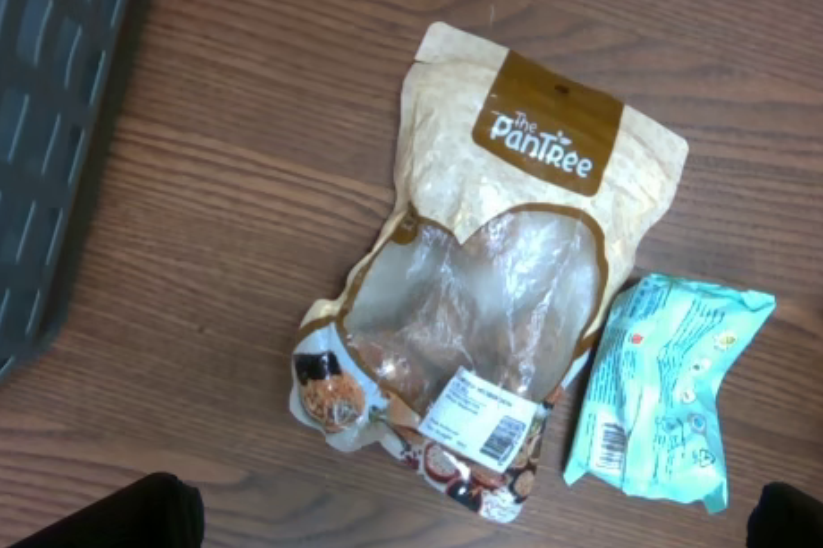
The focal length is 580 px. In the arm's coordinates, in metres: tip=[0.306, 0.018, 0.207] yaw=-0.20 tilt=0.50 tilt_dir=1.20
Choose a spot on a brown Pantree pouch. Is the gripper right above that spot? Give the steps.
Brown Pantree pouch: pixel (439, 355)
Where the gripper would land: (431, 387)
Gap right in the picture ~ 0.004 m
Gap up in the picture ~ 0.016 m
Picture right, in the arm's axes = (cos(yaw), sin(yaw)) = (cos(-0.20), sin(-0.20)) = (0.980, -0.199)
Picture up, in the arm's axes = (-sin(yaw), cos(yaw)) = (0.199, 0.980)
Move = gap right * picture right + gap up * picture up = 0.004 * (0.980, -0.199) + 0.016 * (0.199, 0.980) = (0.007, 0.015) m
Target = tip + move = (0.306, 0.018) + (0.007, 0.015) = (0.313, 0.033) m
Length of the move = sqrt(0.007**2 + 0.015**2) = 0.017 m
Lined up (within 0.02 m)? 0.017 < 0.02, so yes
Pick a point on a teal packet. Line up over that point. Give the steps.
Teal packet: pixel (686, 321)
Where the gripper would land: (431, 387)
Gap right in the picture ~ 0.125 m
Gap up in the picture ~ 0.033 m
Picture right, in the arm's axes = (cos(yaw), sin(yaw)) = (cos(-0.20), sin(-0.20)) = (0.980, -0.199)
Picture up, in the arm's axes = (-sin(yaw), cos(yaw)) = (0.199, 0.980)
Move = gap right * picture right + gap up * picture up = 0.125 * (0.980, -0.199) + 0.033 * (0.199, 0.980) = (0.129, 0.007) m
Target = tip + move = (0.306, 0.018) + (0.129, 0.007) = (0.435, 0.025) m
Length of the move = sqrt(0.129**2 + 0.007**2) = 0.129 m
Lined up before the move (within 0.02 m)? 0.129 >= 0.02, so no
